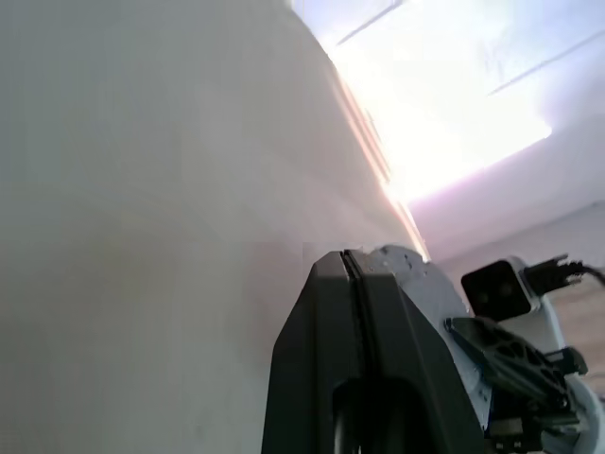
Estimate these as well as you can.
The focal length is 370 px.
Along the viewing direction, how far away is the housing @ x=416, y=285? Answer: Approximately 14.6cm.
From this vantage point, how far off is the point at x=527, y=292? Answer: The camera is 23.6cm from the point at x=527, y=292.
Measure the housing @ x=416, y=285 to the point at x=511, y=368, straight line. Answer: My estimate is 5.5cm.
